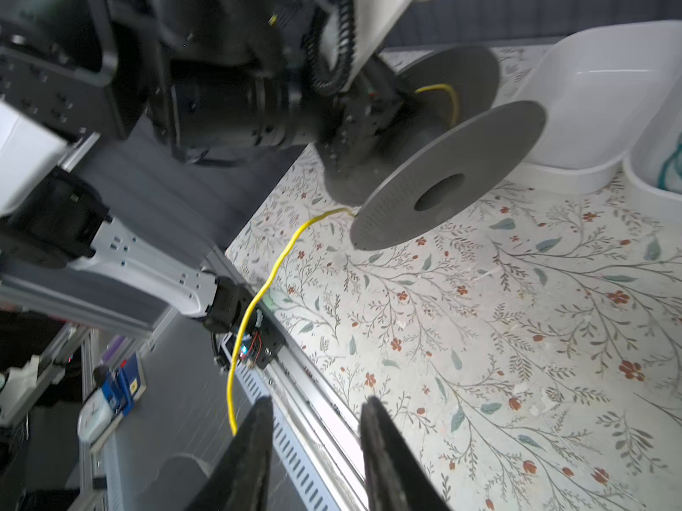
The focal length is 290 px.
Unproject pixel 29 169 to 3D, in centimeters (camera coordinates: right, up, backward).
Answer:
(-22.5, 5.8, -18.7)

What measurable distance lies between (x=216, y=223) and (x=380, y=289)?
52.1 cm

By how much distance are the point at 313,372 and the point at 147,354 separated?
1.731 ft

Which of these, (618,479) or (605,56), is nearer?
(618,479)

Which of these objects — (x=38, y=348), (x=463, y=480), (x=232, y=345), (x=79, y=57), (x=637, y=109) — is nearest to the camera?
(x=79, y=57)

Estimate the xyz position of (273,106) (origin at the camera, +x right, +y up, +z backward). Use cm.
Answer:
(-4.2, 8.4, -16.8)

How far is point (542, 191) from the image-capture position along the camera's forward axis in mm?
449

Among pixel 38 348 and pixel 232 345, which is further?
pixel 38 348

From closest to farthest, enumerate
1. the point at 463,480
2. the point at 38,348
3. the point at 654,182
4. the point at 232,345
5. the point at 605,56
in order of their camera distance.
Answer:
1. the point at 463,480
2. the point at 654,182
3. the point at 605,56
4. the point at 232,345
5. the point at 38,348

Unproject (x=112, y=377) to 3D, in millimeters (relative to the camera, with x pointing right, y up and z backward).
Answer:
(-581, -290, -690)

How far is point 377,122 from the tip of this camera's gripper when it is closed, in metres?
0.16

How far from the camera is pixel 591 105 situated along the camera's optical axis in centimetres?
46.8

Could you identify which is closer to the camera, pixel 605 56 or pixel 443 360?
pixel 443 360

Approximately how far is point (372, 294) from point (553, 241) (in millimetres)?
264

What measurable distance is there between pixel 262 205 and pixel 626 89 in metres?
0.72

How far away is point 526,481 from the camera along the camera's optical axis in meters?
0.33

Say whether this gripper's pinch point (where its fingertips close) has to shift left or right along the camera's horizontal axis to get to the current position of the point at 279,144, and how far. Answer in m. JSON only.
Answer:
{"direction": "left", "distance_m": 0.034}

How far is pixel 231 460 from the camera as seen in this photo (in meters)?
0.07

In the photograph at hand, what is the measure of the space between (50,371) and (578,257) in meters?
1.46

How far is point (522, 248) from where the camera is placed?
1.405 feet

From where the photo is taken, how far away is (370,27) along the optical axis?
16.1 cm

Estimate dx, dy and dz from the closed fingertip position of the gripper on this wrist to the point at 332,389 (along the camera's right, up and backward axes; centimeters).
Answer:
(-0.7, -15.2, -37.0)

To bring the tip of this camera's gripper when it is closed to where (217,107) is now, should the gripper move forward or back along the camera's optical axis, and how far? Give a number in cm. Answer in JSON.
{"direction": "forward", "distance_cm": 5.8}

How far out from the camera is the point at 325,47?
164mm

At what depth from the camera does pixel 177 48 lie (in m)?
0.12

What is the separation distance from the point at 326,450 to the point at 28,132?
0.46m

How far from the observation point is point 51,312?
1.898 ft
